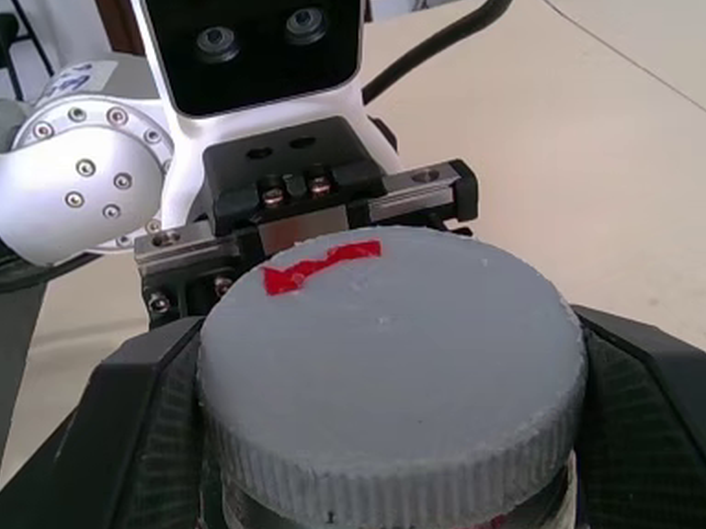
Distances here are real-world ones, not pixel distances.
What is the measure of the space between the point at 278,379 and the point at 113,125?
6.16 inches

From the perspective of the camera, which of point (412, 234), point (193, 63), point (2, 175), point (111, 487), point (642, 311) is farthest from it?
point (642, 311)

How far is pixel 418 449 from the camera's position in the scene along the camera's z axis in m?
0.074

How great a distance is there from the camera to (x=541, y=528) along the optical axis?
8.4cm

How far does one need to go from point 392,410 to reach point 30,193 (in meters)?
0.178

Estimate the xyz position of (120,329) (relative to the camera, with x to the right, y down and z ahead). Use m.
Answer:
(-0.115, 0.032, 0.354)

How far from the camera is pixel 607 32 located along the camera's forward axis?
55.7 cm

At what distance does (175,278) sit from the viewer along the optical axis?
5.81 inches

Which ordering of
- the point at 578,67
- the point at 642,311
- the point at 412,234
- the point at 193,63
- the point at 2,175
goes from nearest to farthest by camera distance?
the point at 412,234
the point at 193,63
the point at 2,175
the point at 642,311
the point at 578,67

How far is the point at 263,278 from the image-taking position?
0.099 meters

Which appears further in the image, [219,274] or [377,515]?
[219,274]

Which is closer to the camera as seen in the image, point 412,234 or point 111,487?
point 111,487

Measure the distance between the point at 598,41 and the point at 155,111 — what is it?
1.385ft

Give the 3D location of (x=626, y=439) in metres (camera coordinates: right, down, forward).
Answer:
(0.030, 0.020, 0.081)

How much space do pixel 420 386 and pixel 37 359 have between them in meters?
0.309

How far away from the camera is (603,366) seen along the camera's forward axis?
0.087m

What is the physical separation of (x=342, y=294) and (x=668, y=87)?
449 millimetres

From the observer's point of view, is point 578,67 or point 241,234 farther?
point 578,67

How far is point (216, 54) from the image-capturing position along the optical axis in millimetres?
144

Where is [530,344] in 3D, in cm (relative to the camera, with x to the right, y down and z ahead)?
(2.1, 0.9, 8.5)

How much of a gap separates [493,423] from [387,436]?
0.037 feet

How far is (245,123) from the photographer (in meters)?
0.166

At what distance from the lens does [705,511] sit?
64 millimetres
